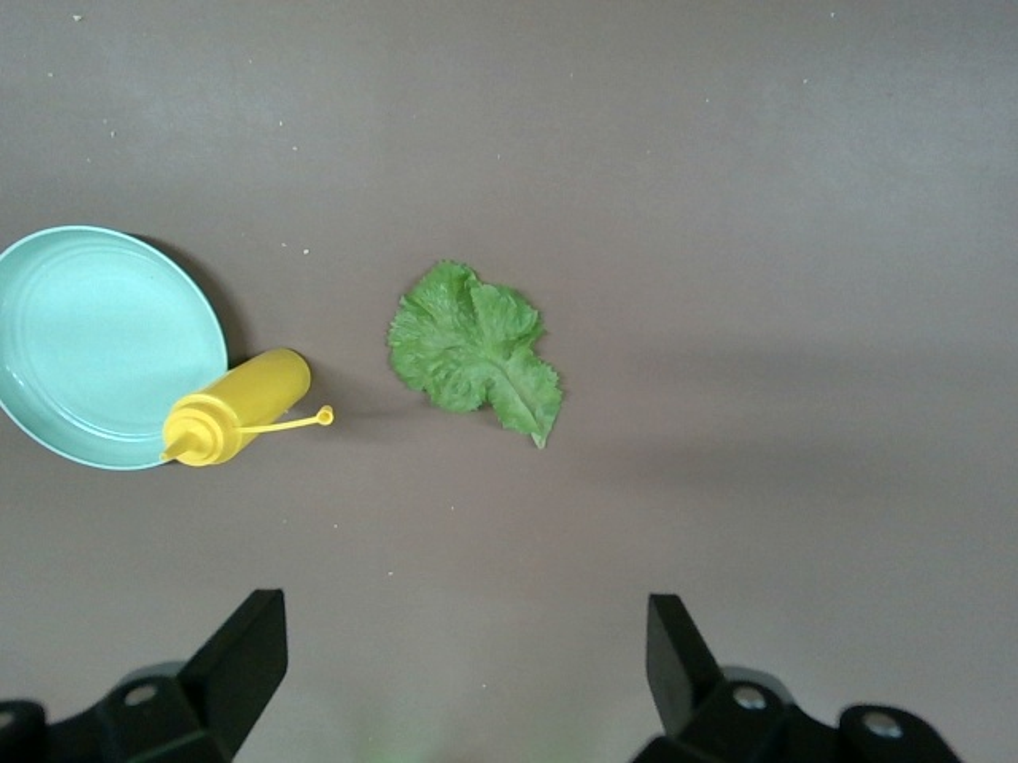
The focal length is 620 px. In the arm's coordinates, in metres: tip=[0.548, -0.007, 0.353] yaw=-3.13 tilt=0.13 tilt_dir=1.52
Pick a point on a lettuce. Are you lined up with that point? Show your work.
Lettuce: pixel (471, 352)
Going straight down, the gripper lands at: (498, 353)
Gap right in the picture ~ -0.022 m
Gap up in the picture ~ 0.001 m
Picture right, in the arm's axes = (cos(yaw), sin(yaw)) = (cos(-3.13), sin(-3.13)) = (-1.000, -0.012)
Picture up, in the arm's axes = (-sin(yaw), cos(yaw)) = (0.012, -1.000)
Move = gap right * picture right + gap up * picture up = -0.022 * (-1.000, -0.012) + 0.001 * (0.012, -1.000) = (0.022, -0.001) m
New position = tip + move = (0.548, -0.007) + (0.022, -0.001) = (0.570, -0.008) m
Distance to move = sqrt(0.022**2 + (-0.001)**2) = 0.022 m
Lined up (within 0.02 m)? 0.022 >= 0.02, so no
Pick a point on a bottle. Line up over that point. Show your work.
Bottle: pixel (237, 410)
Going straight down, the gripper lands at: (498, 353)
Gap right in the picture ~ -0.161 m
Gap up in the picture ~ -0.011 m
Picture right, in the arm's axes = (cos(yaw), sin(yaw)) = (cos(-3.13), sin(-3.13)) = (-1.000, -0.012)
Picture up, in the arm's axes = (-sin(yaw), cos(yaw)) = (0.012, -1.000)
Move = gap right * picture right + gap up * picture up = -0.161 * (-1.000, -0.012) + (-0.011) * (0.012, -1.000) = (0.161, 0.013) m
New position = tip + move = (0.548, -0.007) + (0.161, 0.013) = (0.709, 0.006) m
Distance to move = sqrt(0.161**2 + 0.013**2) = 0.162 m
Lined up before moving (within 0.02 m)? 0.162 >= 0.02, so no
